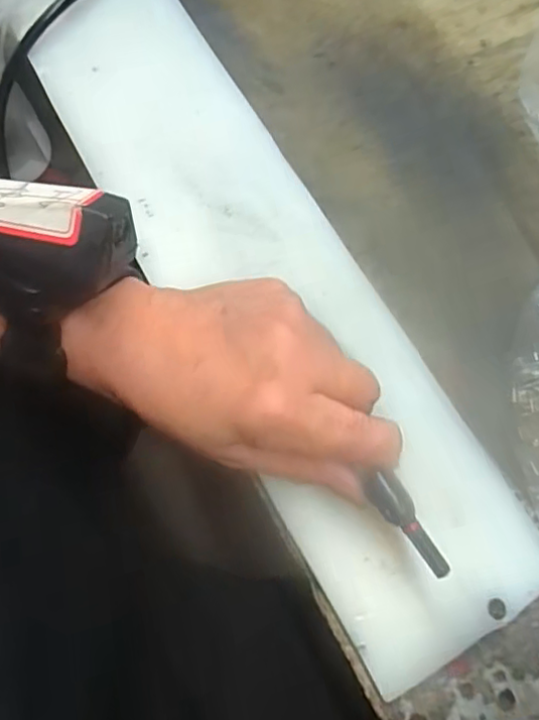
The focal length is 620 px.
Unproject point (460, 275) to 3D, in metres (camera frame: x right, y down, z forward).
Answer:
(0.096, -0.048, 0.317)

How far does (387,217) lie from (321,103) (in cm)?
7.5

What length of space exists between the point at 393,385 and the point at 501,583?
0.294ft

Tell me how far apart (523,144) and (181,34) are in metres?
0.201

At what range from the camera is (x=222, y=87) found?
309 millimetres

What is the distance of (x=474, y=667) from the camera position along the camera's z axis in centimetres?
30.1

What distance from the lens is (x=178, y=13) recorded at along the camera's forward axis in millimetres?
309

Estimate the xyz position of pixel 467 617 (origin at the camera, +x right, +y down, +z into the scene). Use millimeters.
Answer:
(81, 98, 295)

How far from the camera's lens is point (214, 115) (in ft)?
1.012

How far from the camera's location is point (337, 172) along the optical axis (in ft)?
1.068

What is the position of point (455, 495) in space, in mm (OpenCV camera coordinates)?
(81, 52, 303)

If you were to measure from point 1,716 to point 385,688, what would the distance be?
14.6 cm

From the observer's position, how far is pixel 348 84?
332mm

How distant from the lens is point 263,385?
0.730ft

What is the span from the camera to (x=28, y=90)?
1.069 ft

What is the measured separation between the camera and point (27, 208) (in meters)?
0.206
